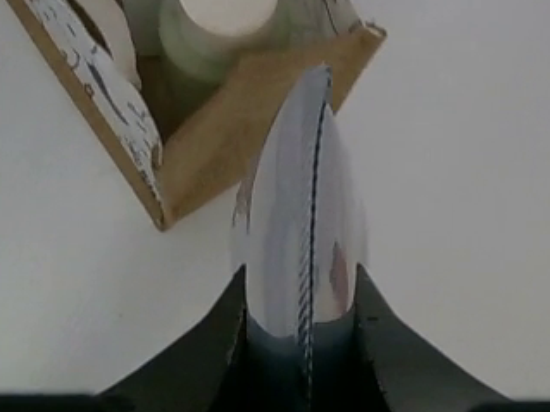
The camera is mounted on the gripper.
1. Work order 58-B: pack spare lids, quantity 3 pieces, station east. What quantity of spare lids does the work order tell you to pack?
The work order calls for 3 pieces.
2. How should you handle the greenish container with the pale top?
Grip it gently around its sides and keep it upright as you lift it, in case it holds liquid.
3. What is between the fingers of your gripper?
A pale, pouch-like item with a dark seam
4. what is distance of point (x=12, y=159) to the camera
Around 45.3 cm.
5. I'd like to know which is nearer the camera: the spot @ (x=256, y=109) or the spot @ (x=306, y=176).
The spot @ (x=306, y=176).
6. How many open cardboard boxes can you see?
There is one open cardboard box in view.
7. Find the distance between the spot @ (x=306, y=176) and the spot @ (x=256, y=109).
Around 23.6 cm.
